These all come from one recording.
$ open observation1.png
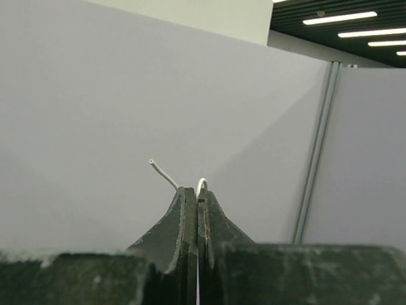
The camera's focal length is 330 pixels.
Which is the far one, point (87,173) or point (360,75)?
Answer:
point (360,75)
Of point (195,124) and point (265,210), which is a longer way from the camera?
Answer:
point (265,210)
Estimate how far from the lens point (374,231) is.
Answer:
around 838 millimeters
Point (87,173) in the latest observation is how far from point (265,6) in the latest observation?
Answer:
around 692 millimeters
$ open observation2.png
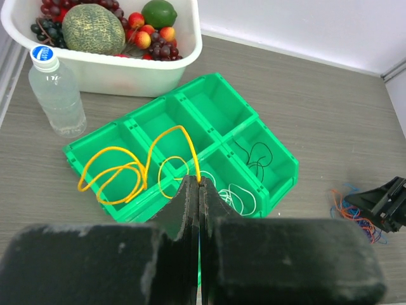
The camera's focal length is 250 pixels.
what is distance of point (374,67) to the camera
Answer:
around 906 millimeters
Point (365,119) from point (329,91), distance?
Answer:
around 143 millimeters
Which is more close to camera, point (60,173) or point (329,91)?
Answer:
point (60,173)
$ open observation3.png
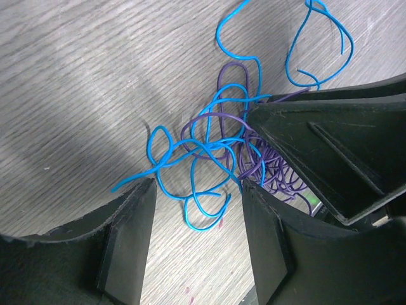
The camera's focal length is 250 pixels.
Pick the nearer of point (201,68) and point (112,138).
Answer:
point (112,138)
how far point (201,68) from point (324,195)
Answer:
around 102 millimeters
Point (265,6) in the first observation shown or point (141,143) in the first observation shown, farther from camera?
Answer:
point (265,6) in the first observation shown
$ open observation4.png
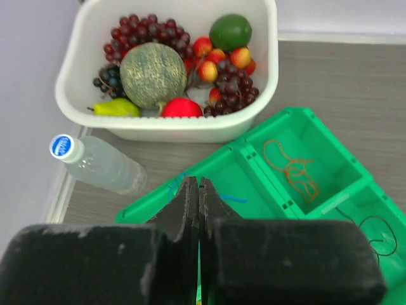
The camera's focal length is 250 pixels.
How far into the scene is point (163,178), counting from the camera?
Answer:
around 471 millimeters
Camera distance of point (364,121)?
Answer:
around 458 millimeters
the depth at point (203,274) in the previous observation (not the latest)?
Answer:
around 210 millimeters
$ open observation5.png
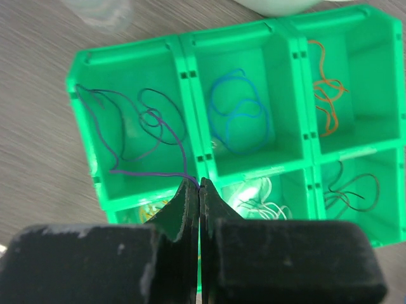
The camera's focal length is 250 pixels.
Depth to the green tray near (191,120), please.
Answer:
around 261 millimeters
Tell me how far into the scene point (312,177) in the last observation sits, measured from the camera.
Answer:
around 292 millimeters
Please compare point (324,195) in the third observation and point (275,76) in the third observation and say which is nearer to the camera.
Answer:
point (324,195) in the third observation
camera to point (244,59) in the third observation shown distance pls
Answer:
around 169 millimeters
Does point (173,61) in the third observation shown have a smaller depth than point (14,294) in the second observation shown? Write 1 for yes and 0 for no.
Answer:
0
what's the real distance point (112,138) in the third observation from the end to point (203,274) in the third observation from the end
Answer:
around 144 millimeters
